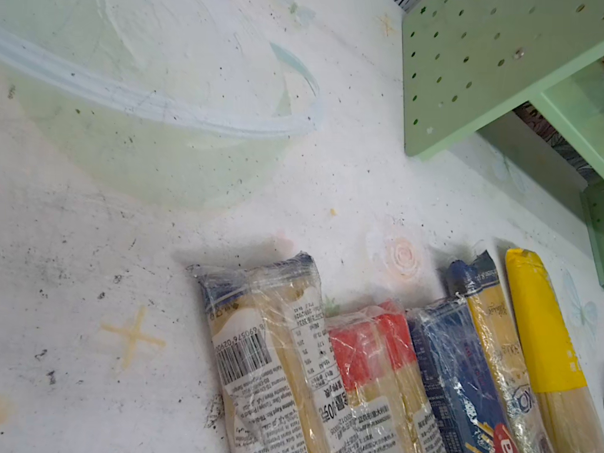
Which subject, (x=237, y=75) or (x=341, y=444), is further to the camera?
(x=237, y=75)

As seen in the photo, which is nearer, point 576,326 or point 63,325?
point 63,325

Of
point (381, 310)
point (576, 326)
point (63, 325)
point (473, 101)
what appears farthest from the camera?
point (576, 326)

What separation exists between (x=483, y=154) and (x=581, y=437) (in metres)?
0.33

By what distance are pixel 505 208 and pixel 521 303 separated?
0.436 ft

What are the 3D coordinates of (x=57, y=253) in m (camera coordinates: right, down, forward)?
(-0.120, 0.013, 0.192)

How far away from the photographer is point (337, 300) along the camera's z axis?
0.973ft

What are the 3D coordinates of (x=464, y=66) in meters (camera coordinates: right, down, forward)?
(0.152, -0.139, 0.389)

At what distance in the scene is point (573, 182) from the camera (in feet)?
2.44

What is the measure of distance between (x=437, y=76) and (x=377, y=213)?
0.16 meters

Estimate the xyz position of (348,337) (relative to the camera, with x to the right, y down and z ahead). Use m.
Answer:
(0.031, 0.071, 0.261)

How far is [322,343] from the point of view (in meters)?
0.24

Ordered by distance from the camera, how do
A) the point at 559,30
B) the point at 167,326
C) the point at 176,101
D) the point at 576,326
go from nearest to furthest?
the point at 167,326 → the point at 176,101 → the point at 559,30 → the point at 576,326

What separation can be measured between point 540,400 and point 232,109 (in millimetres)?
412

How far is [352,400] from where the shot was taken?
0.25m

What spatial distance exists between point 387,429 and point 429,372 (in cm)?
6.5

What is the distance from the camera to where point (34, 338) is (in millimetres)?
174

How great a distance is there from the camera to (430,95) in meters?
0.41

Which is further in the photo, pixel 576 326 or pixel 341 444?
pixel 576 326

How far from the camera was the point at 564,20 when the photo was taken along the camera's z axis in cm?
31.5

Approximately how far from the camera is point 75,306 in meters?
0.19

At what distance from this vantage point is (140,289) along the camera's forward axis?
0.692 feet

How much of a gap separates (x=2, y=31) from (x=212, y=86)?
0.12 m
